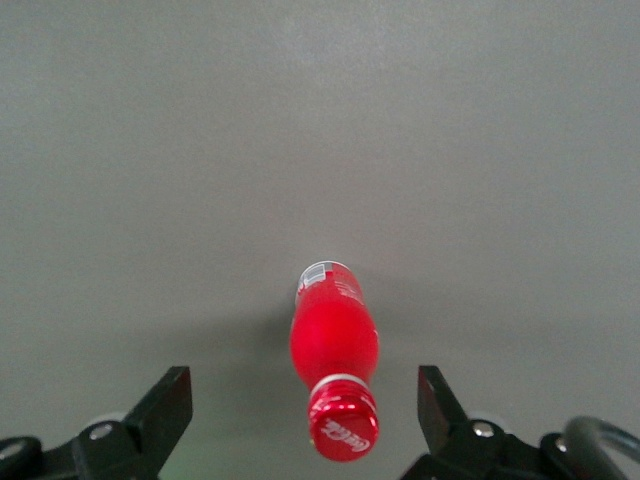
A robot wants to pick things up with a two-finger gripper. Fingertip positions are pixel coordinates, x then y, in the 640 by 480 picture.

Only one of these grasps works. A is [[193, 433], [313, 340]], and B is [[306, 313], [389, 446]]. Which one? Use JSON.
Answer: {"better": "B", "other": "slips"}

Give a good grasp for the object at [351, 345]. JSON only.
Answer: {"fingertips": [[274, 407], [397, 356]]}

